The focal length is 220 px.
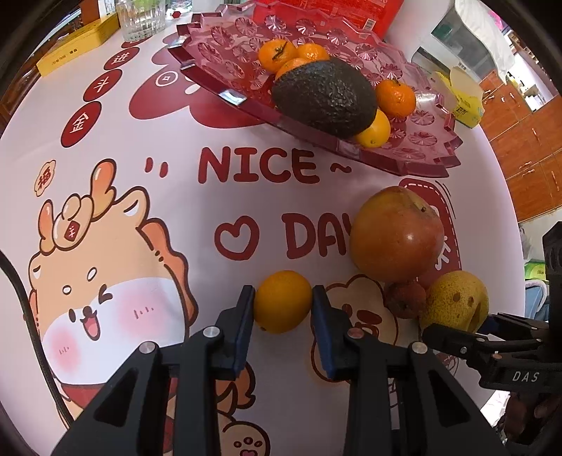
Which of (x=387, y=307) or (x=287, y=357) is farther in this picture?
(x=387, y=307)

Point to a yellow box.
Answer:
[76,45]

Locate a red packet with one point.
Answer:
(328, 9)

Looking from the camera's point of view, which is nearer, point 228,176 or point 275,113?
point 275,113

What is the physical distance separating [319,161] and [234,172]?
70 millimetres

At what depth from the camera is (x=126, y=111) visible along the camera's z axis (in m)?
0.14

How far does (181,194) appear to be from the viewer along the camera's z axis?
0.453 ft

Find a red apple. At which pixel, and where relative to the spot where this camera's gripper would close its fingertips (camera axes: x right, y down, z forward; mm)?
(396, 232), offset (68, -38, -18)

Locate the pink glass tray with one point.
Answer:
[225, 45]

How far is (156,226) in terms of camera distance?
129 millimetres

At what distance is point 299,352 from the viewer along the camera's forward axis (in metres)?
0.13

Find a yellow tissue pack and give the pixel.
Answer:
(464,101)

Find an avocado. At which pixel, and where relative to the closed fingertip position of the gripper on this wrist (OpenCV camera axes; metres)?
[324, 97], offset (0.025, -0.112, -0.031)

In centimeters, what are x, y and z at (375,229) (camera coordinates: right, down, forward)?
(5.7, -0.5, 12.1)

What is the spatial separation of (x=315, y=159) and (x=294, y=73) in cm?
7.6

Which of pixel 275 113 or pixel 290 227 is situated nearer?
pixel 275 113

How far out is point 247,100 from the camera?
0.275 feet

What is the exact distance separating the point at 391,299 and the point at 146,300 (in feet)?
0.56

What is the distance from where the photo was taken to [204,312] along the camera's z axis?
0.410 feet

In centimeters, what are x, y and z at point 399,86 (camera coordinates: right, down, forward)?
(11.8, -15.0, 14.9)

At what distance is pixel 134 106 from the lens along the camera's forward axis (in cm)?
14.5

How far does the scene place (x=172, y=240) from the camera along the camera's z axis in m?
0.13

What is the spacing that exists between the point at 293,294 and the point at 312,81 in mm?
120
